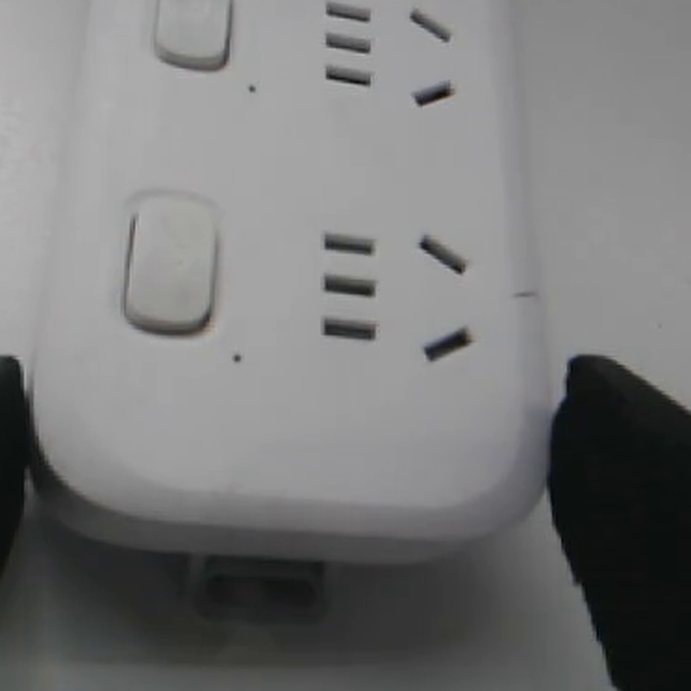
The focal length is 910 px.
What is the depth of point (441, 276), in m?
0.130
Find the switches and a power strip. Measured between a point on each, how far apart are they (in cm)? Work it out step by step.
Switches: at (171, 263), depth ≈ 12.3 cm
Power strip: at (291, 445), depth ≈ 11.5 cm
Offset across the image ≈ 2.8 cm
Depth offset = 12.3 - 11.5 = 0.8 cm
Straight-line distance = √(offset across the image² + depth offset²) = √(2.8² + 0.8²) = 2.9 cm
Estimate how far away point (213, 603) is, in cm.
13.1
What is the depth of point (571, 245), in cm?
18.1
